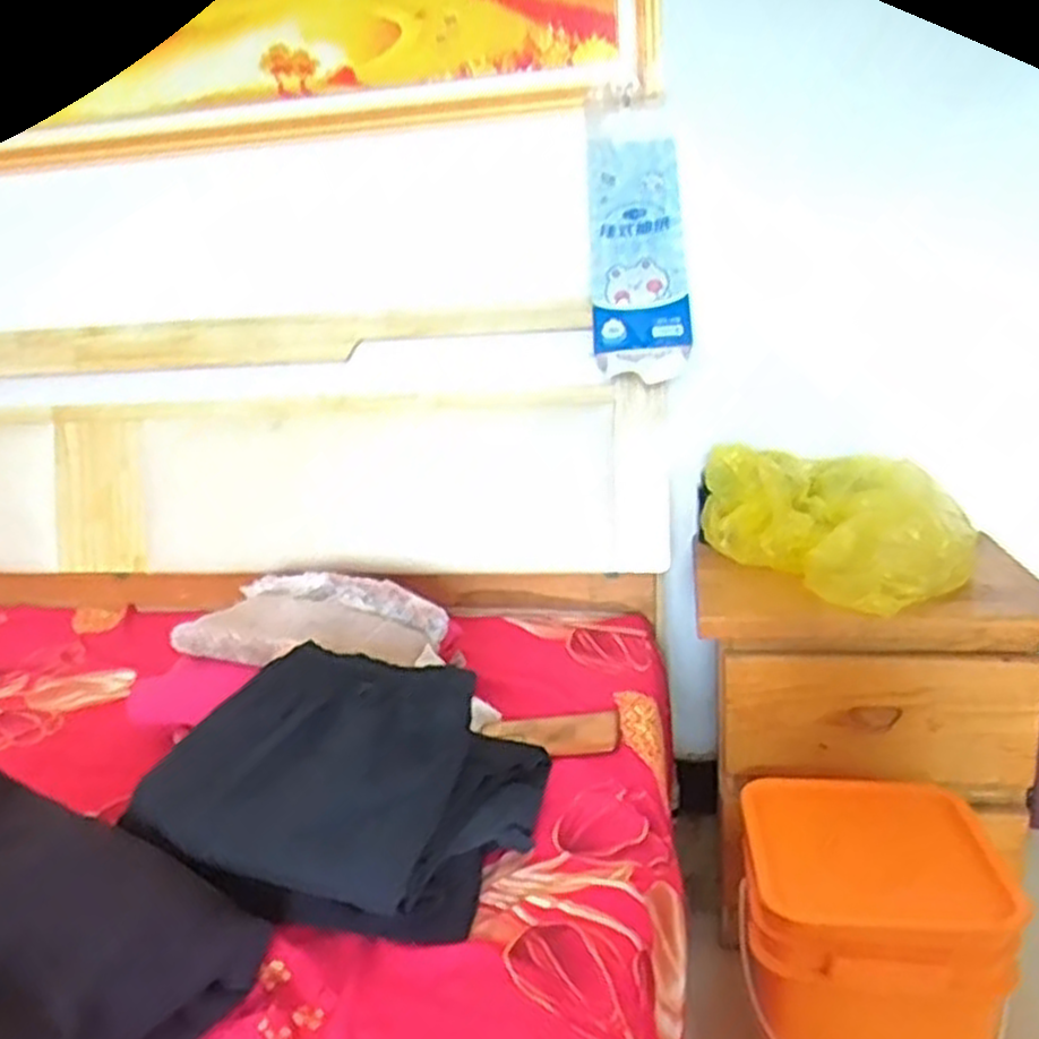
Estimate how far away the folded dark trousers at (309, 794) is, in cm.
82.4
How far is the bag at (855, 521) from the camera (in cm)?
114.7
